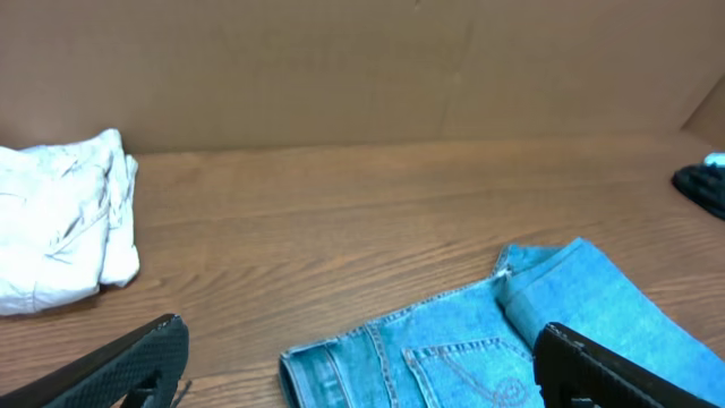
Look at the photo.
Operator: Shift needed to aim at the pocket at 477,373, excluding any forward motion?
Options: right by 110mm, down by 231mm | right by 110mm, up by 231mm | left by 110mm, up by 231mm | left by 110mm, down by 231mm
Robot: right by 110mm, down by 231mm
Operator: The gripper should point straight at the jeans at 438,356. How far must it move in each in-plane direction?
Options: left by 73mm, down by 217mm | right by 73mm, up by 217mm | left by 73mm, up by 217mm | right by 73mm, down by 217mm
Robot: right by 73mm, down by 217mm
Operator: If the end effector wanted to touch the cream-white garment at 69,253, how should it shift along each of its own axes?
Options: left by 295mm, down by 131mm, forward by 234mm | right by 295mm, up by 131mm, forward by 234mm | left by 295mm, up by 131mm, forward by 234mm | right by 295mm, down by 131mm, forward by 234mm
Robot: left by 295mm, down by 131mm, forward by 234mm
